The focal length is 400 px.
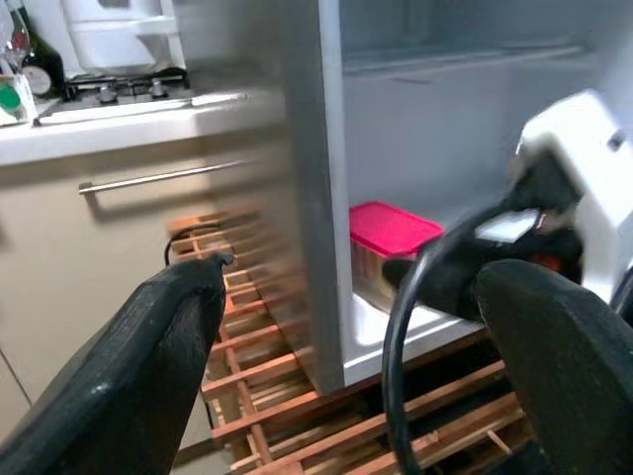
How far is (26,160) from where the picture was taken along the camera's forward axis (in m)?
0.51

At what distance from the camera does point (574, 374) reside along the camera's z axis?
66 millimetres

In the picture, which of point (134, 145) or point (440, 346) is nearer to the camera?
point (440, 346)

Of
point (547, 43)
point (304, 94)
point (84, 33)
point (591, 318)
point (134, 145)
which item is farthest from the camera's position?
point (84, 33)

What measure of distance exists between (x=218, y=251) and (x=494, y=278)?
0.49 meters

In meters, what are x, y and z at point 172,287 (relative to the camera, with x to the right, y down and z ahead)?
(-0.027, 0.010, 0.075)

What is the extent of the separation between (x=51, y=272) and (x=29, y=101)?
24.9 cm

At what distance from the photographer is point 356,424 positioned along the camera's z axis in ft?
1.03

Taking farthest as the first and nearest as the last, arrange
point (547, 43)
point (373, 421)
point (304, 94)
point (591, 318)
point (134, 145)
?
point (134, 145) → point (547, 43) → point (373, 421) → point (304, 94) → point (591, 318)

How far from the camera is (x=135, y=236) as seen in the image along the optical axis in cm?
61.7

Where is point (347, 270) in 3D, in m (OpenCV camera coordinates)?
(0.021, 0.024, 0.274)

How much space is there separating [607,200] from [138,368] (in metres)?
0.16

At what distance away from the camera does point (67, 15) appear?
2.381ft

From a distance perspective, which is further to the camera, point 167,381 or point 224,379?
point 224,379

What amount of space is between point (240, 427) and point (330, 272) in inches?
5.51

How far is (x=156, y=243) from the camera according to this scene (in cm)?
63.5

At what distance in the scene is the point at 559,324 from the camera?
0.07 metres

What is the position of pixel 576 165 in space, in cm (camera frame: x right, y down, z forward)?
(9.3, -2.5, 14.2)

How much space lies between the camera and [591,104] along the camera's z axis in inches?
6.02

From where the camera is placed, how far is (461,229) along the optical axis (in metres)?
0.16

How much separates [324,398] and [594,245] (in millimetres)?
232

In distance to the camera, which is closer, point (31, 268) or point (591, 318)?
point (591, 318)

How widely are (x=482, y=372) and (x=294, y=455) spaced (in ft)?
0.57
